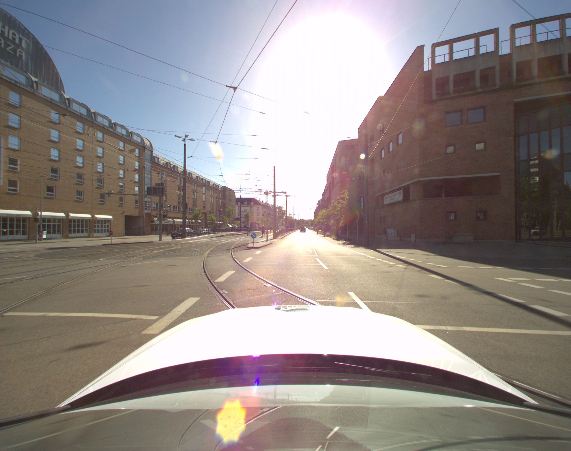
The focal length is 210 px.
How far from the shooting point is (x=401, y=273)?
7405 mm

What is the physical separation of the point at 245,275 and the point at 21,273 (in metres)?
8.36

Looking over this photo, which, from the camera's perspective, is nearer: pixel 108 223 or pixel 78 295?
pixel 78 295

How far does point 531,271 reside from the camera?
7792 mm

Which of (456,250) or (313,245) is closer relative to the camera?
(456,250)

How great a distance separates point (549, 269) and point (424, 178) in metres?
15.6

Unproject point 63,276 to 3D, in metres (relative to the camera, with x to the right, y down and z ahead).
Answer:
(-7.90, 1.80, 7.48)

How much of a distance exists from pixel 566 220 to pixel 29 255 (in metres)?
42.0

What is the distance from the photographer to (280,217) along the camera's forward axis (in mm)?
45449

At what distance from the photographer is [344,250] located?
15898mm

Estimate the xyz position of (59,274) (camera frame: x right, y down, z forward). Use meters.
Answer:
(-8.29, 1.79, 7.70)

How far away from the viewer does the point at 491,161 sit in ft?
66.0

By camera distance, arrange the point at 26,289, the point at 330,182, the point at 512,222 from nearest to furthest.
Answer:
the point at 26,289 < the point at 512,222 < the point at 330,182

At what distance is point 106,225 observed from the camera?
3972 centimetres

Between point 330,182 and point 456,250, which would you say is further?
point 330,182

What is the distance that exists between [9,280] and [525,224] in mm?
33018

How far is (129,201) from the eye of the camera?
44673 millimetres

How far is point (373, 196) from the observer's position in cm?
3661

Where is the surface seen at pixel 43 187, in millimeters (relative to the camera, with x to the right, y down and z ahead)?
(-34731, -5146, 30205)

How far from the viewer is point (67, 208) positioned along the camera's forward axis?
109 ft

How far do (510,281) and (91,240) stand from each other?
166 ft

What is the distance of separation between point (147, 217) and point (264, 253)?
1929 inches

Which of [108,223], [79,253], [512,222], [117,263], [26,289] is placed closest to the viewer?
[26,289]
